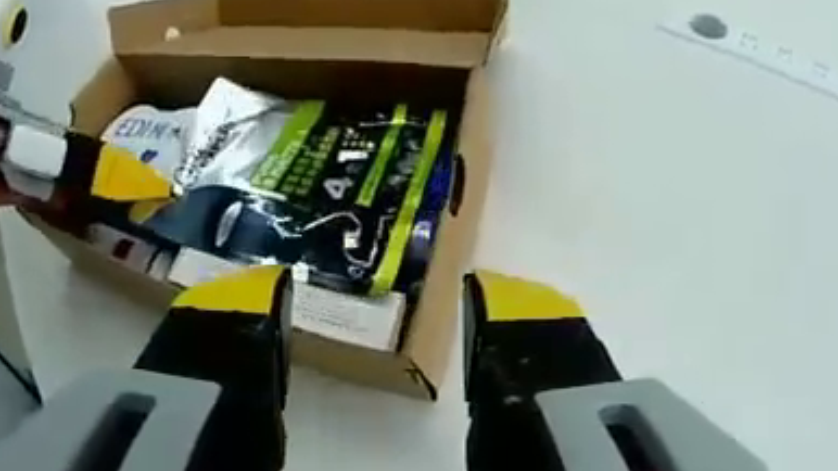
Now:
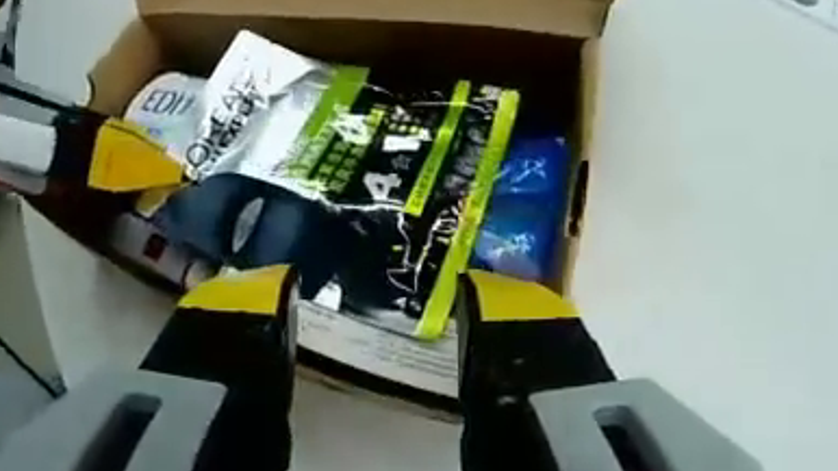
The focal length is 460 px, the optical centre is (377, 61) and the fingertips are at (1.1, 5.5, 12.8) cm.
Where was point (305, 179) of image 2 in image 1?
[274, 186]
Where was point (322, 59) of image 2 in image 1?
[283, 95]
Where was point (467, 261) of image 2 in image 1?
[406, 242]
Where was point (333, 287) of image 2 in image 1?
[301, 265]
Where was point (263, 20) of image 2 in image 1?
[220, 58]
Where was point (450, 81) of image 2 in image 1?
[391, 105]
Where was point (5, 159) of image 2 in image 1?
[21, 165]
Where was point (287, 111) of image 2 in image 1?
[258, 135]
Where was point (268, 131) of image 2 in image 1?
[242, 151]
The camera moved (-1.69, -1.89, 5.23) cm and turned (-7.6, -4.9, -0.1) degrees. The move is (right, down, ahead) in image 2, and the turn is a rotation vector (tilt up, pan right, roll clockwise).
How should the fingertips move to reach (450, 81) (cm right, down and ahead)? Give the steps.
Same point in image 1: (391, 105)
Lens distortion: small
Corrected for the turn = (391, 105) rotated by (7.6, 4.9, 0.1) degrees = (430, 44)
Parallax in y = 44 - 81 = -37 px
Pixels from centre = 44 - 61 = -17 px
Depth = (focal length * move down - pixels from centre * move ahead) / parallax = (460 * (-1.89) - (-17) * 5.23) / (-37) = (-869.4 - (-88.91)) / (-37) = -780.49 / (-37) = 21.1 cm
Right of the camera = (x - centre x) * depth / focal length = (450 - 377) * 21.1 / 460 = 3.3 cm
Down from the camera = (y - centre y) * depth / focal length = (81 - 61) * 21.1 / 460 = 0.9 cm
From the fingertips = (right, down, depth) - fingertips = (3.3, 0.9, 21.1) - (1.1, 5.5, 12.8) = (2.2, -4.6, 8.3) cm
Is that point where the fingertips would close? no
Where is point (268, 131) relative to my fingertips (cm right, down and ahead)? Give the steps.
Same point in image 1: (242, 151)
Lens distortion: too large to triangulate
Depth by eye: about 21.9 cm
Right of the camera: about -5.4 cm
Down from the camera: about 3.4 cm
From the fingertips = (right, down, depth) - fingertips = (-5.4, 3.4, 21.9) - (1.1, 5.5, 12.8) = (-6.5, -2.1, 9.1) cm
Is that point where the fingertips would close? no
